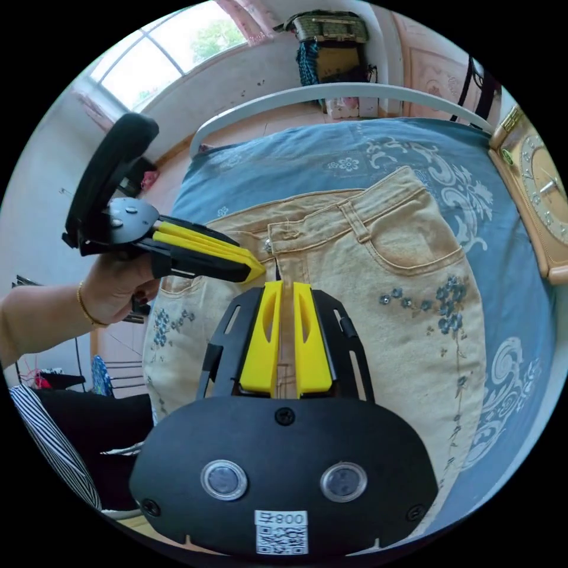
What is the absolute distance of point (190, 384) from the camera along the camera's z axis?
0.761ft

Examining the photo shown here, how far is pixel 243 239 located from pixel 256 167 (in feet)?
0.702

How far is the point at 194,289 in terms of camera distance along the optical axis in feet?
0.911

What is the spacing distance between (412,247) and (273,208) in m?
0.237

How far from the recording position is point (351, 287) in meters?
0.219

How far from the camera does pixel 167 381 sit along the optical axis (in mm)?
240

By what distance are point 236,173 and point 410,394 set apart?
56.3cm

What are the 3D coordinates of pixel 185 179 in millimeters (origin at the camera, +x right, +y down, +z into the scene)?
(-332, -355, 419)

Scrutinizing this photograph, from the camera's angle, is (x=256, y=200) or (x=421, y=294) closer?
(x=421, y=294)

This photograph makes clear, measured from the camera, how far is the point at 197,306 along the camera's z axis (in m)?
0.265

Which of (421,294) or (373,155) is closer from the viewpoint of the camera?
(421,294)

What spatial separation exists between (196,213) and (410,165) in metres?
0.494

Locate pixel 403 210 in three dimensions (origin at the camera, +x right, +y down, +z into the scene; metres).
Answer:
(0.174, -0.115, 0.197)

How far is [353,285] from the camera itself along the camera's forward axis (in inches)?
8.61

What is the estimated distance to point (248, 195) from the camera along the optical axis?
321 mm

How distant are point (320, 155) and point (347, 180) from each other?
0.327ft

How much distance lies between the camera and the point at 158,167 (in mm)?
2196

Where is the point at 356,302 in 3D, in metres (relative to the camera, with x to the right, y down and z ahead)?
(0.094, 0.018, 0.214)

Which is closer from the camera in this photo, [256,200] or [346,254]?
[346,254]

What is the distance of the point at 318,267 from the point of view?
234mm

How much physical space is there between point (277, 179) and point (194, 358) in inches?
14.95
